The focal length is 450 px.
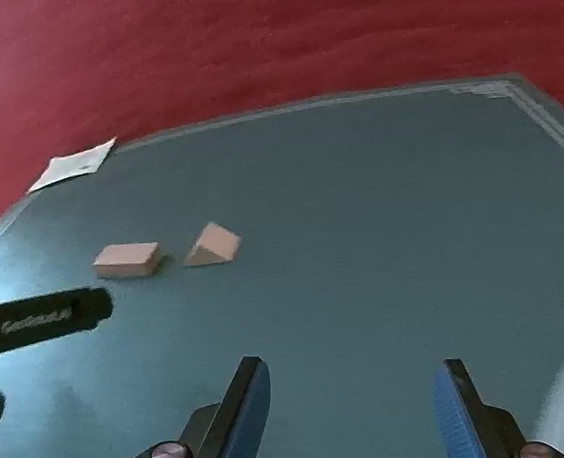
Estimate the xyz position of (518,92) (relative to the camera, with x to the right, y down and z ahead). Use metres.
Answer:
(0.297, -0.182, 0.497)

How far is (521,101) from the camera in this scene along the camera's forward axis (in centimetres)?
46.9

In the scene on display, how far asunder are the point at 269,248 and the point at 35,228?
0.352 metres

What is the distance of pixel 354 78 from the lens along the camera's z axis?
2.125ft

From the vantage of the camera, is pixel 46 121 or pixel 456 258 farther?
pixel 46 121

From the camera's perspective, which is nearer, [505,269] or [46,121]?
[505,269]

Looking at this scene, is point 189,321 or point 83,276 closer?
point 189,321

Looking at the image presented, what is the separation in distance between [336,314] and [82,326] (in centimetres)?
14.3

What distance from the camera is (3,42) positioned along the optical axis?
25.62 inches

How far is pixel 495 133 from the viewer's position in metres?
0.414

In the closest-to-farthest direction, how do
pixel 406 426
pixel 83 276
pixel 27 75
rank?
pixel 406 426 → pixel 83 276 → pixel 27 75

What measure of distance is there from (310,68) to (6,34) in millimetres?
560

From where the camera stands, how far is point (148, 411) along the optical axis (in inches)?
9.00

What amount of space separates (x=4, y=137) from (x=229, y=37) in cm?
48.5

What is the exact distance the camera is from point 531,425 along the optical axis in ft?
0.528

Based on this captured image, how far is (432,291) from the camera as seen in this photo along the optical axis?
0.252 metres

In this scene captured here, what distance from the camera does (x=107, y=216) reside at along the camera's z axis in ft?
1.541

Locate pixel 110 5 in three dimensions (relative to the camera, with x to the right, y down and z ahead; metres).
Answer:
(-0.286, -0.357, 0.618)

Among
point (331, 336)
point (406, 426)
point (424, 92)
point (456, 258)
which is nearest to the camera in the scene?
point (406, 426)

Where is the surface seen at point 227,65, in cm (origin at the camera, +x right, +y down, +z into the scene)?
(-8.9, -25.1, 65.6)

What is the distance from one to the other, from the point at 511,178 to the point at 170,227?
304 mm

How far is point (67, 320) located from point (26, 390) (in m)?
0.143

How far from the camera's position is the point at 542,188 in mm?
312
